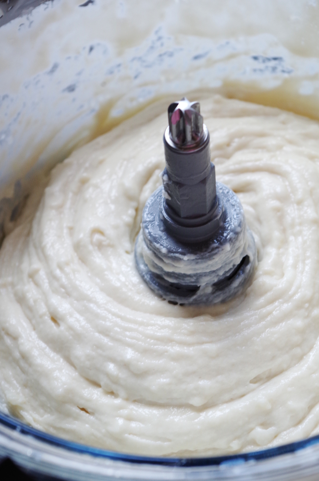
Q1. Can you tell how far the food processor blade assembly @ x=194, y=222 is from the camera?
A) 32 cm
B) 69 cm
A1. A

